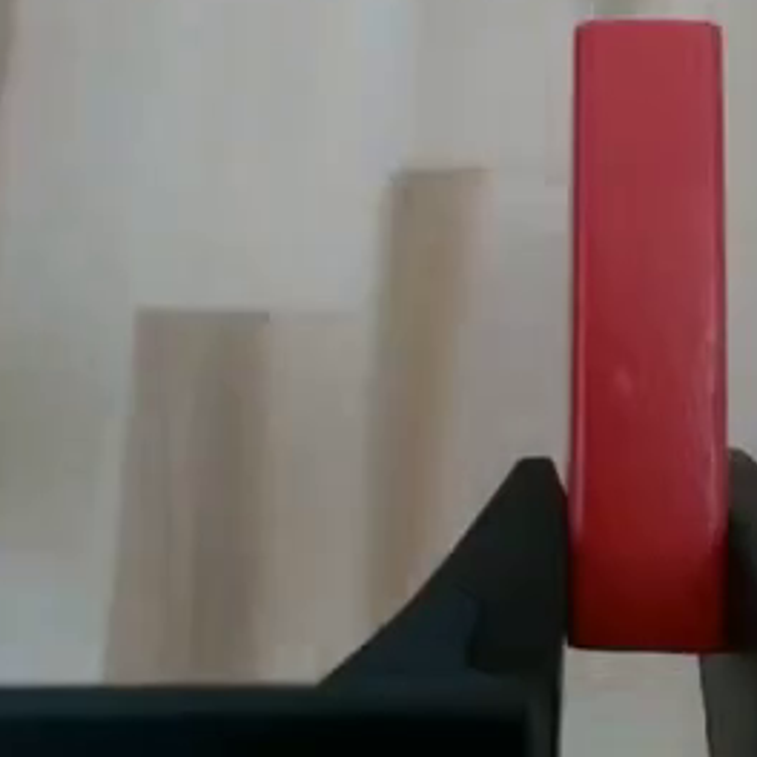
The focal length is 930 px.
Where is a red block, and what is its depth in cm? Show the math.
Pixel: (649, 437)
Edges: (648, 21), (648, 649)
Size in the image = 649 - 21 = 628 px
True size ≈ 5.8 cm
Distance from the camera = focal length * true size / size in the image = 930 * 5.8 / 628 = 8.6 cm
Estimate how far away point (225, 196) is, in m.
0.15
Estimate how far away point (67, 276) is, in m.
0.15
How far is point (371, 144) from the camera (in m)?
0.15
